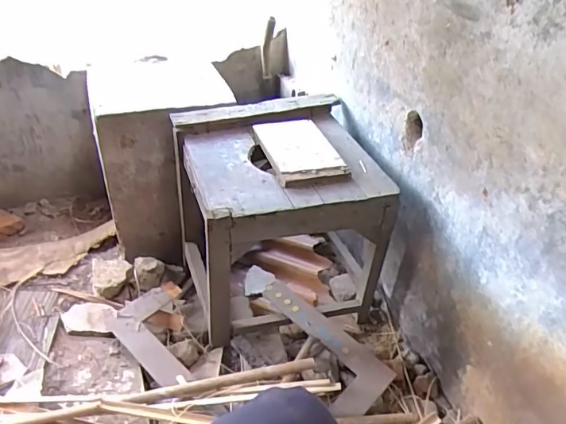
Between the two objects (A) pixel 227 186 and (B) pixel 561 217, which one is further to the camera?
(A) pixel 227 186

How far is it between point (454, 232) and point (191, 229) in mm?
704

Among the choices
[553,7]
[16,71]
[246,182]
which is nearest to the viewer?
[553,7]

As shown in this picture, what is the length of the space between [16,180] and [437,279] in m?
1.29

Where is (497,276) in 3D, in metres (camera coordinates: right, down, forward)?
(0.391, 0.118, 0.891)

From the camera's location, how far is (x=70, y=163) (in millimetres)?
1528

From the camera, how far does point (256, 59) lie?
159.5 cm

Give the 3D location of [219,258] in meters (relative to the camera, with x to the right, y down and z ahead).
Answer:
(-0.137, 0.100, 1.047)

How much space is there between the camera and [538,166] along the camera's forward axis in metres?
0.76

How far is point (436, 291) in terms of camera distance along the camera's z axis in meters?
1.09

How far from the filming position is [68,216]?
62.29 inches

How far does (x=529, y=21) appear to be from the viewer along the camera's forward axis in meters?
0.73

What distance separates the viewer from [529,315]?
2.736 feet

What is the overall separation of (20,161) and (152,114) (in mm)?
585

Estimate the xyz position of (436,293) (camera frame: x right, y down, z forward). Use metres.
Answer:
(0.342, 0.182, 1.089)

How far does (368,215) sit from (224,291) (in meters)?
0.37

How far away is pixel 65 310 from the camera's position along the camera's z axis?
1242 mm

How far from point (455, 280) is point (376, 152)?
37.2 cm

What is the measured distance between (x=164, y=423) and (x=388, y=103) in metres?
0.84

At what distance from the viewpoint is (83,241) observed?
4.715 ft

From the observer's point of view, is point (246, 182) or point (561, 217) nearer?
point (561, 217)

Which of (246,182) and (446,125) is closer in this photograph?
(446,125)

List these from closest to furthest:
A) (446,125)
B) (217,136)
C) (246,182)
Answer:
(446,125) < (246,182) < (217,136)
